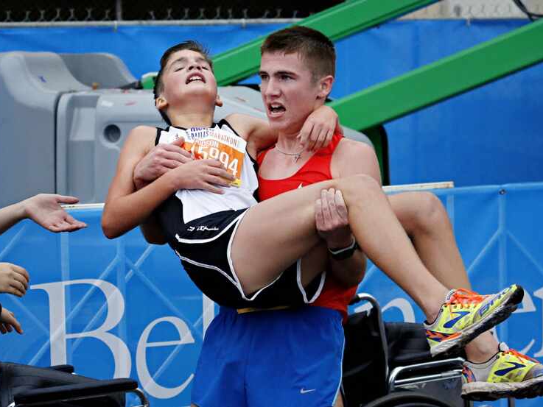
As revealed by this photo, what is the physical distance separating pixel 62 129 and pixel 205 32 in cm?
352

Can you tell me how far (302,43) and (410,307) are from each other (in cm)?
342

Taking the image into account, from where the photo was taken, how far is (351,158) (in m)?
5.91

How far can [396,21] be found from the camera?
16312 millimetres

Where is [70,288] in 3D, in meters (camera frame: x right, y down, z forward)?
(-0.89, 0.38, 8.46)

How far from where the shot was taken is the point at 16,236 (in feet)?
27.5

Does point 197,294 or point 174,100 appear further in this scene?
point 197,294

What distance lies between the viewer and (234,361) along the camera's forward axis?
5.77 meters

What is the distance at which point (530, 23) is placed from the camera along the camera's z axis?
14.3 m

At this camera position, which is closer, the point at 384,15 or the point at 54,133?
the point at 54,133

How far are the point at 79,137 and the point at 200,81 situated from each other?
6.20 m

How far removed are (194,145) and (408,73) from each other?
8.20m

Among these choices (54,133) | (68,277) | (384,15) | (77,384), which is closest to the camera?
(77,384)

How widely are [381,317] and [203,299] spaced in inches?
68.4

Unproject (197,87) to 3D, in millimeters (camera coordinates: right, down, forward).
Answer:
(-240, -373, 6156)

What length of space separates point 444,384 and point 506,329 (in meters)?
1.95

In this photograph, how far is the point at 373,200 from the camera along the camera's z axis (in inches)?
207

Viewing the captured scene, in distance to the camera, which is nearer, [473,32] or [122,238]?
[122,238]

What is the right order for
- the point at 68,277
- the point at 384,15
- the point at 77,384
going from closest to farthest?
1. the point at 77,384
2. the point at 68,277
3. the point at 384,15

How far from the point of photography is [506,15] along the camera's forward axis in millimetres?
19077

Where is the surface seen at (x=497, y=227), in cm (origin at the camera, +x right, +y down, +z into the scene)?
(110, 11, 925)

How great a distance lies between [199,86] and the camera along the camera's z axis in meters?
6.16

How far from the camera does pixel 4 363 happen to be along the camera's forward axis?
22.9 feet
